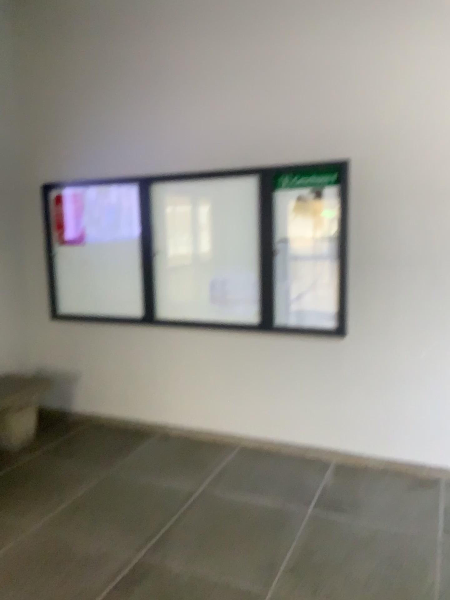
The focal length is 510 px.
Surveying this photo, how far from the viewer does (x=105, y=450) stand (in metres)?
3.64

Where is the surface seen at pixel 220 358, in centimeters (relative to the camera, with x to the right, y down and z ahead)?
(-3, 49, 377)

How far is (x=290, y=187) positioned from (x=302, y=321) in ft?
2.96

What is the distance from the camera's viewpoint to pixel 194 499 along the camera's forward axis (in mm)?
2939

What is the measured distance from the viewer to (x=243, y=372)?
371 cm

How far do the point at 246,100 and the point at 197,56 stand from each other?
0.50 m

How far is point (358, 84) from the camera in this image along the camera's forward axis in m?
3.11

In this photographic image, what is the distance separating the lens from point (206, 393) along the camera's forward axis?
12.7ft

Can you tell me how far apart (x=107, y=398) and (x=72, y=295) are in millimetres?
918

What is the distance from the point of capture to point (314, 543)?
252 cm

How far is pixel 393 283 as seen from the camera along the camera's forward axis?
317cm

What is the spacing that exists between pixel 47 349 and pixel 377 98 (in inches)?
130

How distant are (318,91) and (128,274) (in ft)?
6.34

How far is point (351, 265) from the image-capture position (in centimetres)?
328

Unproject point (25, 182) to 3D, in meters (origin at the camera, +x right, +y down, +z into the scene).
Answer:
(-1.65, -0.92, 4.22)

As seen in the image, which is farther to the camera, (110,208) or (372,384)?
(110,208)

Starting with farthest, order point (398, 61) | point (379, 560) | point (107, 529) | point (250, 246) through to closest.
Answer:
1. point (250, 246)
2. point (398, 61)
3. point (107, 529)
4. point (379, 560)

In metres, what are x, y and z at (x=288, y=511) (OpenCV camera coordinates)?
(0.36, 1.21, 2.80)

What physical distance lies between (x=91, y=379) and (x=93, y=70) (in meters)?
2.49

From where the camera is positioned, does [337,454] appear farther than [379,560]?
Yes

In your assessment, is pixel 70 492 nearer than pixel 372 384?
Yes

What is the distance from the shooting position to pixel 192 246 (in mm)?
3734

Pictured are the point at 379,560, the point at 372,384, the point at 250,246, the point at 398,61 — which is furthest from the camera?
the point at 250,246
